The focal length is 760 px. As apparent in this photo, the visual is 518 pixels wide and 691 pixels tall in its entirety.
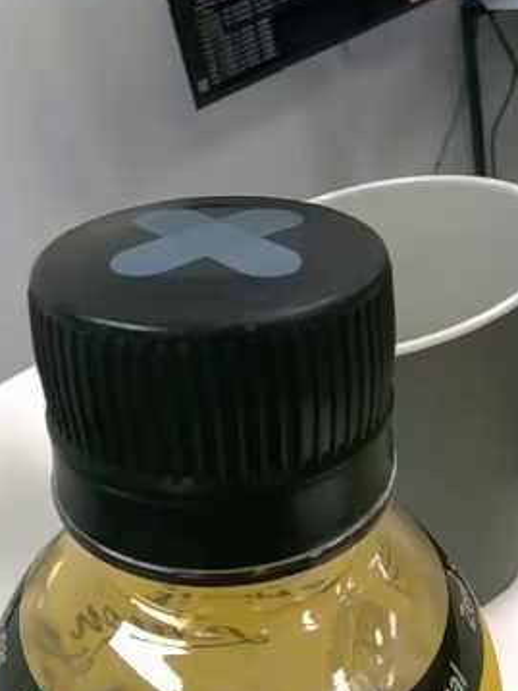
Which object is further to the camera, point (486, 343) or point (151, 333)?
point (486, 343)

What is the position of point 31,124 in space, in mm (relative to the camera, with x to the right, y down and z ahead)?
(-478, -461, 1654)

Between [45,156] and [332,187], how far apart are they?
2.691ft

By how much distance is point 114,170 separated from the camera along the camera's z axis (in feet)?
5.879

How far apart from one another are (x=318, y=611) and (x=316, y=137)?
2090mm

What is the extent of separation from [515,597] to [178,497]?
46.6 centimetres

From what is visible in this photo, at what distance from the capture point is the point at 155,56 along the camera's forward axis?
176.5cm

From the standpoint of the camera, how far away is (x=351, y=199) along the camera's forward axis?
1.708 ft

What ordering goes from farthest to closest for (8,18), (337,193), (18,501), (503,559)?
(8,18), (18,501), (337,193), (503,559)

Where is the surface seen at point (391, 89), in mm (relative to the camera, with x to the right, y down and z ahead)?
(364, -694, 2178)

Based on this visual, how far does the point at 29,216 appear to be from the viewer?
170.9cm

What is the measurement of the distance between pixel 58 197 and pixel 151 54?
1.226ft

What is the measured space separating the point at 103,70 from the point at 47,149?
0.683ft

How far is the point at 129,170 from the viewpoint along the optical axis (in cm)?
181.5

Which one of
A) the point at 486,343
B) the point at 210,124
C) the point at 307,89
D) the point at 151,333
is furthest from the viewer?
the point at 307,89

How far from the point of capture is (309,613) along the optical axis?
82mm

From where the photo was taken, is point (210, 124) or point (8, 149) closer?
point (8, 149)

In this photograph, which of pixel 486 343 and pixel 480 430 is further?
pixel 480 430

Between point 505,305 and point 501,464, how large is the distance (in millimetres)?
108

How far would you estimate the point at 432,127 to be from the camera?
2.313 m

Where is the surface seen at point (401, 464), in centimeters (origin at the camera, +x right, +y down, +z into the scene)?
(7.4, 6.3, 39.2)

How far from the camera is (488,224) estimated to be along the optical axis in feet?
1.580

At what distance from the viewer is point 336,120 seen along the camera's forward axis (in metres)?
2.108
